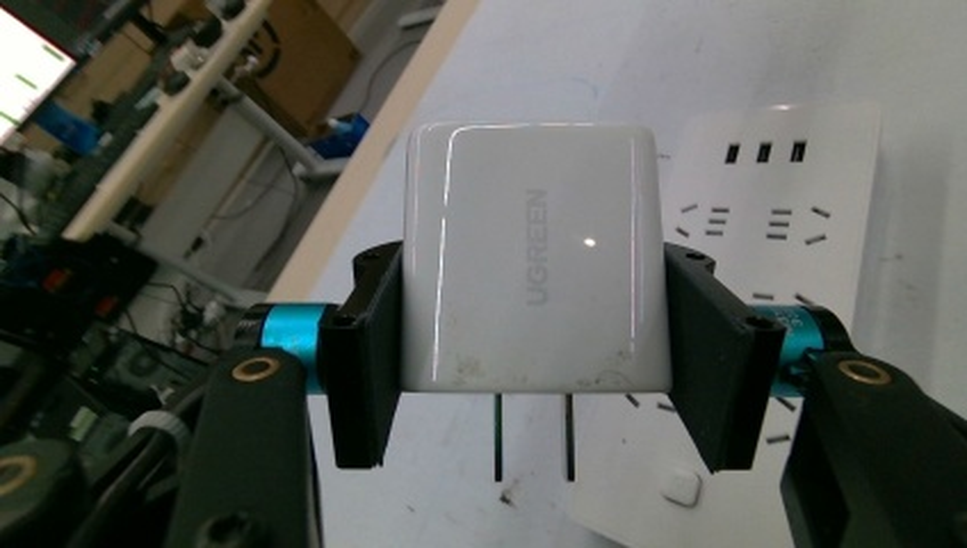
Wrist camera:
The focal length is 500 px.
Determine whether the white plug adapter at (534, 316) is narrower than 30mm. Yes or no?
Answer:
no
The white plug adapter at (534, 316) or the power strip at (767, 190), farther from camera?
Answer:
My answer is the power strip.
